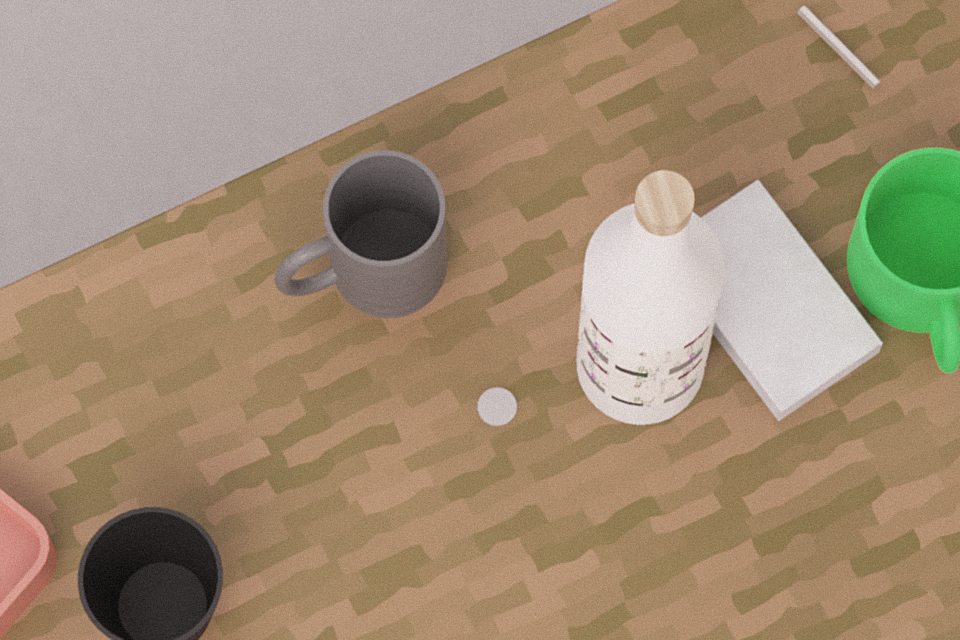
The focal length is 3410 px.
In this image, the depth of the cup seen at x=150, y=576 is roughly 2.0 m.
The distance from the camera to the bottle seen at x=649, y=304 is 1.8 m.
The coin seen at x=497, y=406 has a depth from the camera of 2.0 m.
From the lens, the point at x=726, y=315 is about 2.0 m away.
